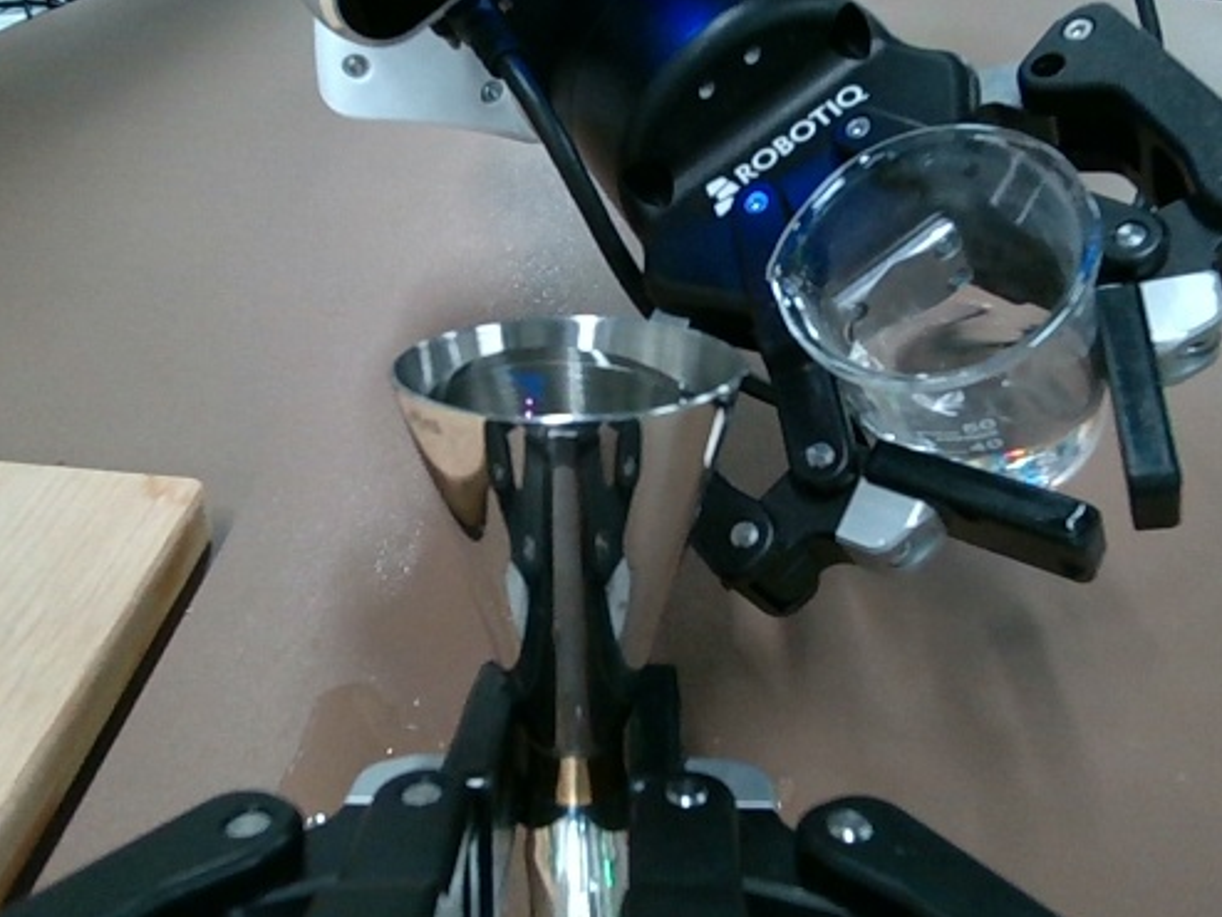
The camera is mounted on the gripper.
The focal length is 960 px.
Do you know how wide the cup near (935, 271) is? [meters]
approximately 0.054 meters
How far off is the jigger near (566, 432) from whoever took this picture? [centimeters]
approximately 10.6 centimeters
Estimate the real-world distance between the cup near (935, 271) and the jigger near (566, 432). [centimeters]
approximately 11.2 centimeters
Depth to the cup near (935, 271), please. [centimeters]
approximately 19.1 centimeters
